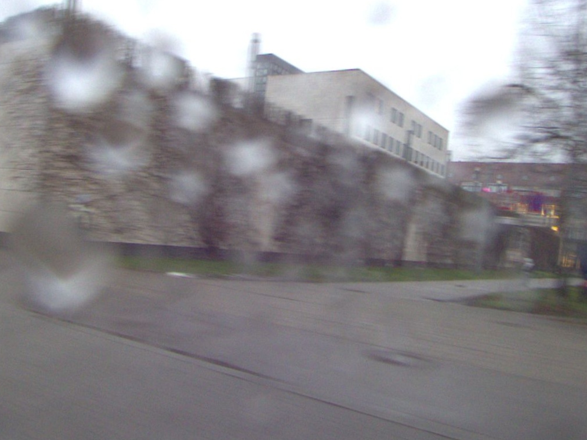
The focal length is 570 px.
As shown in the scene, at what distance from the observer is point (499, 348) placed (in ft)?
25.6

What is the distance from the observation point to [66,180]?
52.8 feet

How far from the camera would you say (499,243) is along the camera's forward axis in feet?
204

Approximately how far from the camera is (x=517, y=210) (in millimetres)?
16185

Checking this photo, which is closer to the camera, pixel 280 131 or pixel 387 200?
pixel 280 131

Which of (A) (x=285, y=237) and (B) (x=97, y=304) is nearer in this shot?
(B) (x=97, y=304)

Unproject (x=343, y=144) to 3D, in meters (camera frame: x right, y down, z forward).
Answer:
(2.65, -3.96, 31.50)

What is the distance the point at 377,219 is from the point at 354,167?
4.77 metres

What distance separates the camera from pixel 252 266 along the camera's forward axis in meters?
20.5

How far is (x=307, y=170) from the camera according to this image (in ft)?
89.9

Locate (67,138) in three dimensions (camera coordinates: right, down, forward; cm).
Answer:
(-641, -221, 1600)

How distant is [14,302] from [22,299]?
0.86 feet

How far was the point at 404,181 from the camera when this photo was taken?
37.9 metres

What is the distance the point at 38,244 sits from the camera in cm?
1550

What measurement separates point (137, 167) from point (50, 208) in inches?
135

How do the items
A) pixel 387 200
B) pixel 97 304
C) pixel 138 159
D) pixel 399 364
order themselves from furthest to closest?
pixel 387 200, pixel 138 159, pixel 97 304, pixel 399 364

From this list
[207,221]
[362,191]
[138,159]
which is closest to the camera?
[138,159]

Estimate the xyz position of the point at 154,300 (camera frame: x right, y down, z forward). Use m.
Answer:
(-2.27, 1.26, 9.15)

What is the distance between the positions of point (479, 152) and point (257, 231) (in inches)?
372

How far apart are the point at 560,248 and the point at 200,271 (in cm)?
1010

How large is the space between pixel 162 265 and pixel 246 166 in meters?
8.49

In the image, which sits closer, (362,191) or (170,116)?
(170,116)

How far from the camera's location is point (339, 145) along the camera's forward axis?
31.0 metres
